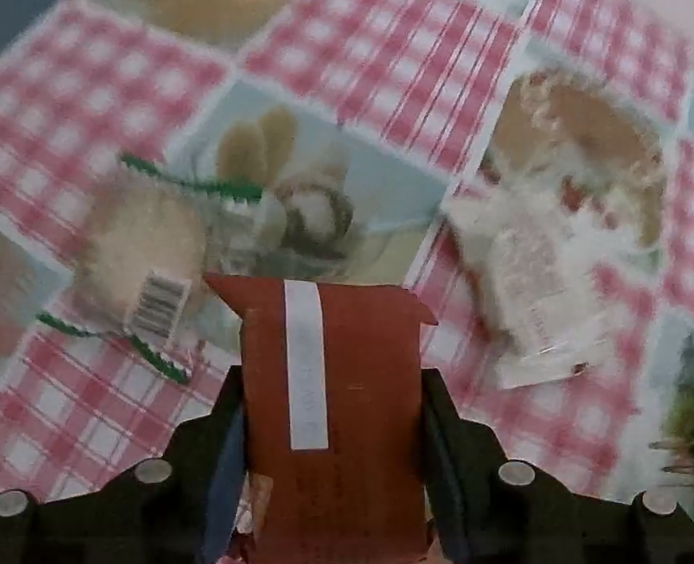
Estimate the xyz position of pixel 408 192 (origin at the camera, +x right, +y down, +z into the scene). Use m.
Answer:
(0.028, -0.040, 0.217)

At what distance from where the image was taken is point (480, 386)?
19.3 centimetres

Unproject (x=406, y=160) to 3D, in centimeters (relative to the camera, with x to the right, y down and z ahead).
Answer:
(2.8, -5.6, 22.2)

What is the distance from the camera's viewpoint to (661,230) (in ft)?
0.768

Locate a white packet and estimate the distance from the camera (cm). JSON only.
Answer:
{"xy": [535, 295], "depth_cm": 18.9}

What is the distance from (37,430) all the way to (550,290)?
0.214 metres

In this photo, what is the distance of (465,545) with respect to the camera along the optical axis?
69mm

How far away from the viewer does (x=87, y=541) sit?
62 mm

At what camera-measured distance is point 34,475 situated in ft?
0.501

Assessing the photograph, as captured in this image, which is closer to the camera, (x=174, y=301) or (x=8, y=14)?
(x=174, y=301)

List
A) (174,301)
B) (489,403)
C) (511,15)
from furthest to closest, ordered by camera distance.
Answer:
1. (511,15)
2. (489,403)
3. (174,301)

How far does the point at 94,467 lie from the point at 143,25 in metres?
0.225

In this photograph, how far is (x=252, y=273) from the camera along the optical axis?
0.193 m

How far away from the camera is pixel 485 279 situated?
0.192m

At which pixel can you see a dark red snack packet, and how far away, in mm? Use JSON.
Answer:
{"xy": [360, 486], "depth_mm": 98}

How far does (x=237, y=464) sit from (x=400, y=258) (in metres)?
0.130

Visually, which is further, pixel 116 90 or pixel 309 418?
pixel 116 90

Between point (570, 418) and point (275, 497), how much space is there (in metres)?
0.150

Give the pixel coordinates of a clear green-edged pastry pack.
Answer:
[145, 255]

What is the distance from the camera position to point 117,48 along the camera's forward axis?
0.722ft
